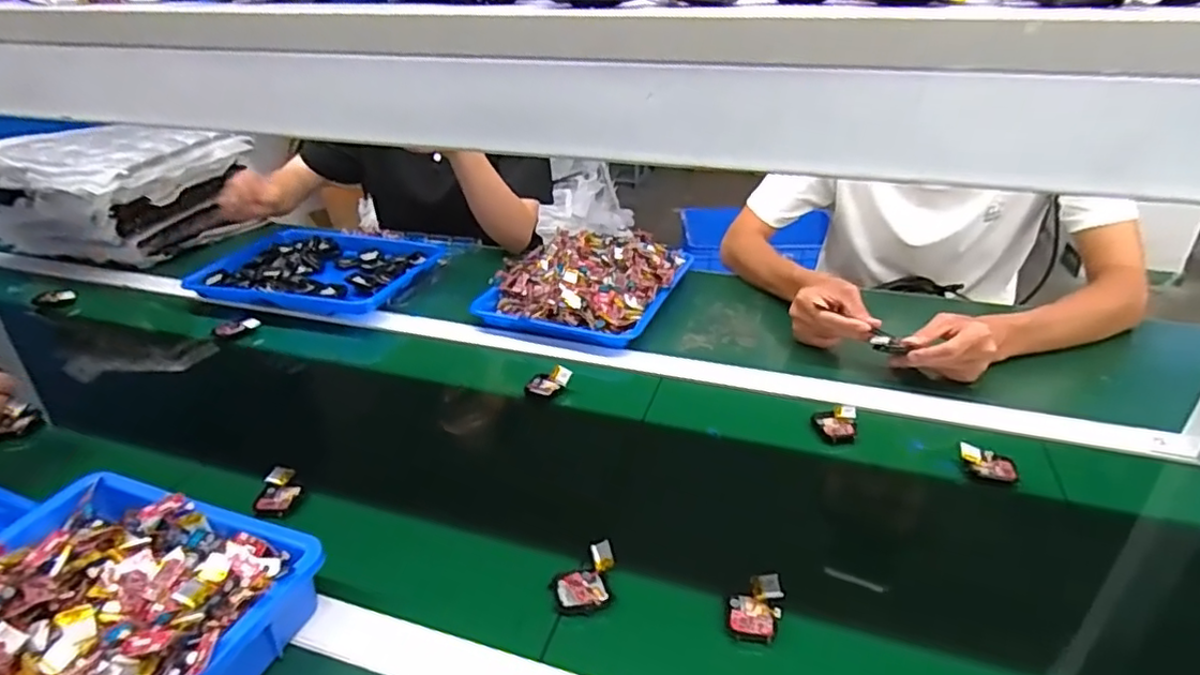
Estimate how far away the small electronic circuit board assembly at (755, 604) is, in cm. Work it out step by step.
Endpoints: (762, 574), (762, 643)
True size ≈ 5.3 cm
Apparent size = 643 - 574 = 69 px
Focal length ≈ 650 px
Distance from the camera = focal length · true size / apparent size = 650 · 5.3 / 69 = 49.9 cm
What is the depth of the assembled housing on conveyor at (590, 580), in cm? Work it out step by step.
Endpoints: (591, 542), (591, 612)
True size ≈ 5.6 cm
Apparent size = 612 - 542 = 70 px
Distance from the camera = focal length · true size / apparent size = 650 · 5.6 / 70 = 52.0 cm
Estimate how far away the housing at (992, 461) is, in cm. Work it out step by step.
Endpoints: (959, 456), (1018, 476)
True size ≈ 6.2 cm
Apparent size = √((1018 - 959)² + (476 - 456)²) = 62 px
Distance from the camera = focal length · true size / apparent size = 650 · 6.2 / 62 = 65.0 cm
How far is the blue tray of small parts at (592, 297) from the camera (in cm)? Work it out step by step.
Endpoints: (470, 313), (688, 263)
True size ≈ 32.9 cm
Apparent size = √((688 - 470)² + (313 - 263)²) = 224 px
Distance from the camera = focal length · true size / apparent size = 650 · 32.9 / 224 = 95.5 cm
